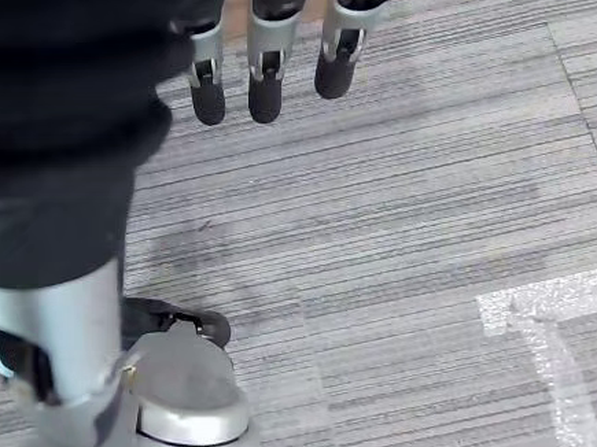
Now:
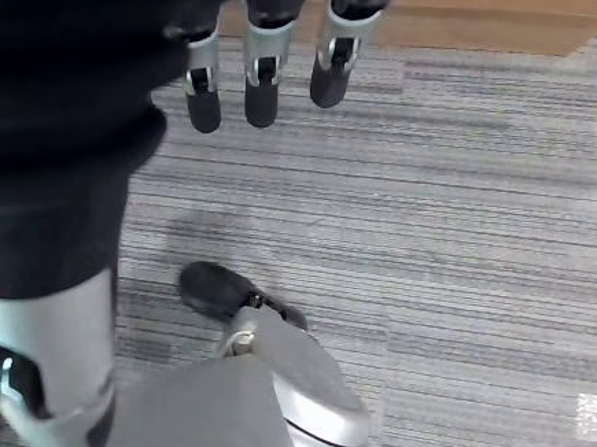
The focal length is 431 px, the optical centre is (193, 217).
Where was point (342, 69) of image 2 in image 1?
on the gripper
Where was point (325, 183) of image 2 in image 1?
[204, 186]
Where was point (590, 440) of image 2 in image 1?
[500, 333]
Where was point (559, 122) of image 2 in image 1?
[382, 67]
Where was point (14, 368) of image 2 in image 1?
on the gripper
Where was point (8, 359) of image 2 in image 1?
on the gripper
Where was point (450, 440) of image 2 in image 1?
[384, 379]
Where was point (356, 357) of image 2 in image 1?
[280, 335]
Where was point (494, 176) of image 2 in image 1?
[344, 132]
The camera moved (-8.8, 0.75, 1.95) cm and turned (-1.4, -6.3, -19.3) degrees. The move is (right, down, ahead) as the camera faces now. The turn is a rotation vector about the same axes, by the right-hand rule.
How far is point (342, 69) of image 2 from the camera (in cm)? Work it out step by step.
In image 1: it moves with the camera, so can't triangulate
Depth by eye ≈ 16.7 cm
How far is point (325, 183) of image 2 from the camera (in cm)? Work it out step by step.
In image 1: (204, 186)
Lens distortion: small
Without the rotation = (204, 186) rotated by (1.4, 6.3, 19.3) degrees = (262, 189)
Parallax in x = 262 - 325 = -63 px
Pixels from centre = 262 - 193 = 69 px
Depth = (focal length * move right - pixels from centre * move ahead) / parallax = (431 * (-8.8) - 69 * 1.95) / (-63) = (-3792.8 - 134.55) / (-63) = -3927.35 / (-63) = 62.3 cm
